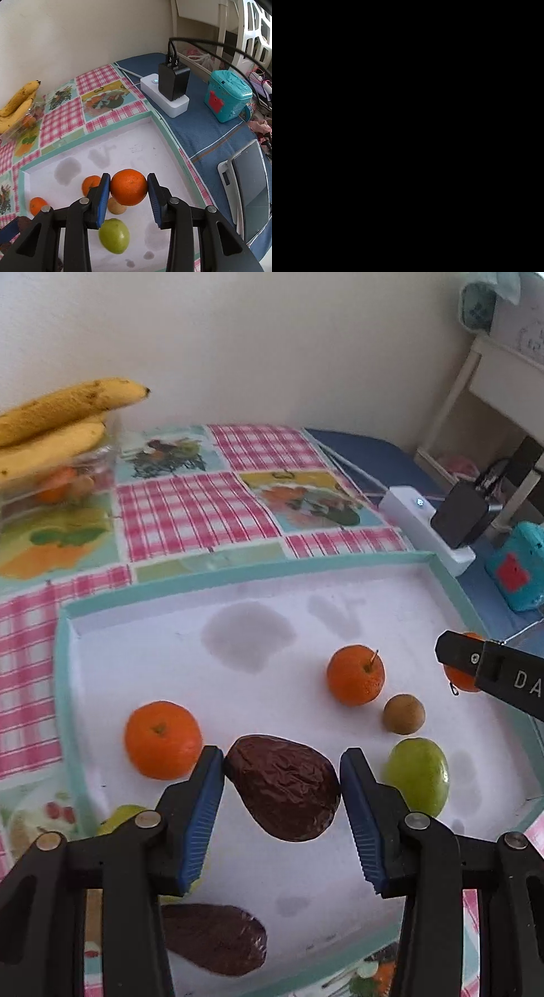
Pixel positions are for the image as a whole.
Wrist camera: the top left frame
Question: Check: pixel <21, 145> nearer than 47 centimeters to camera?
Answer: yes

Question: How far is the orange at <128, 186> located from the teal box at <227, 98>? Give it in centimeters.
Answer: approximately 21.9 centimeters

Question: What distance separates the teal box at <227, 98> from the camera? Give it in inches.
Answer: approximately 7.1 inches

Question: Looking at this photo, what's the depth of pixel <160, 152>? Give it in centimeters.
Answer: approximately 20.2 centimeters

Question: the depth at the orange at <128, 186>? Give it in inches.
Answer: approximately 4.2 inches

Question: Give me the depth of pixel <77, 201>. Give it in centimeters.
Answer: approximately 7.7 centimeters

